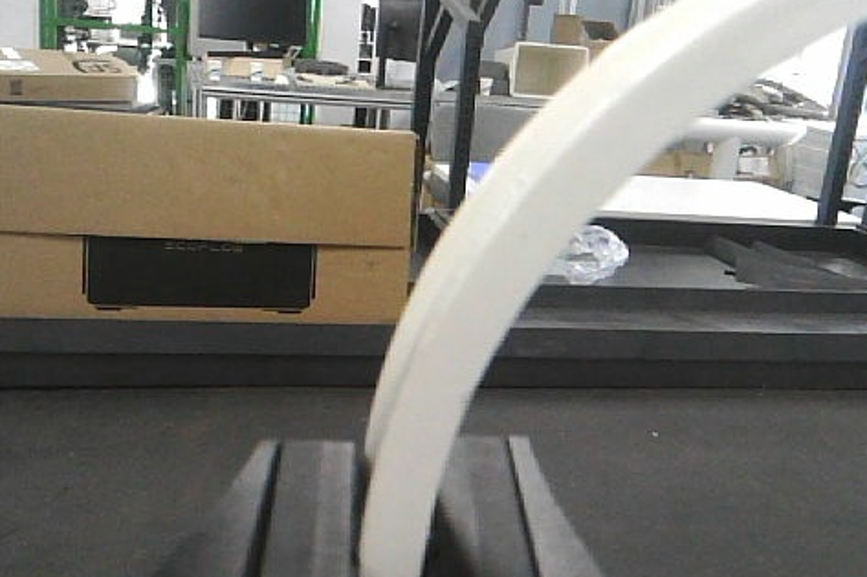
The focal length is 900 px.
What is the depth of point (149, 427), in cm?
87.1
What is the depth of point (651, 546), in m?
0.759
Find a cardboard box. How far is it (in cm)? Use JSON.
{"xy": [112, 217], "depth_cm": 91.9}
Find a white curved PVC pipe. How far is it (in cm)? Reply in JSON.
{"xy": [702, 48], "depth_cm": 7.7}
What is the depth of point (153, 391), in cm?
94.7
